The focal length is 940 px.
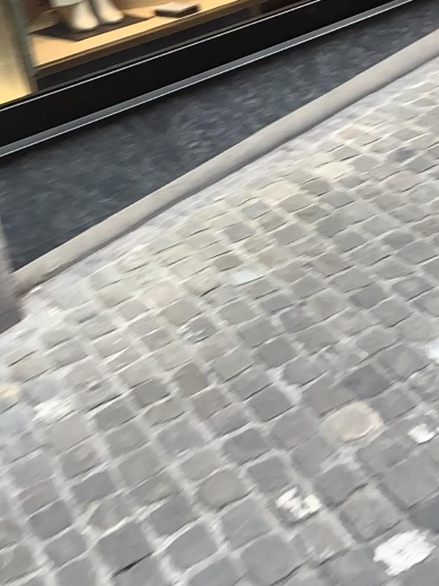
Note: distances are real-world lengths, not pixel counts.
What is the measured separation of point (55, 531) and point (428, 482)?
75 centimetres

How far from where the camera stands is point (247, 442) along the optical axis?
2075mm

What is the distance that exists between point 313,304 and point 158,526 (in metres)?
0.75

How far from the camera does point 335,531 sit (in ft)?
5.98

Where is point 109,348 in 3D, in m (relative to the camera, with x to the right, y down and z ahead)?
(-0.28, 0.14, 2.47)

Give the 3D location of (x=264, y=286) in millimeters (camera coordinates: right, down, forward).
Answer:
(122, -18, 2549)

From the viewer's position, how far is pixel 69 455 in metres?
2.16

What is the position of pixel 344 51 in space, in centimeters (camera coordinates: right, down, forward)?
(45, -87, 330)

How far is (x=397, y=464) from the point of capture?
6.30 feet

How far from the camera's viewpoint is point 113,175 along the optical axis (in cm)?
285

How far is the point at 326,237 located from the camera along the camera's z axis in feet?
8.78

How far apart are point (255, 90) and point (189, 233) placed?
580 millimetres

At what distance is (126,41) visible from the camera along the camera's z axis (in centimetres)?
285

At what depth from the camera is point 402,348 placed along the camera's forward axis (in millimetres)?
2216

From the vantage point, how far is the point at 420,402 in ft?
6.73
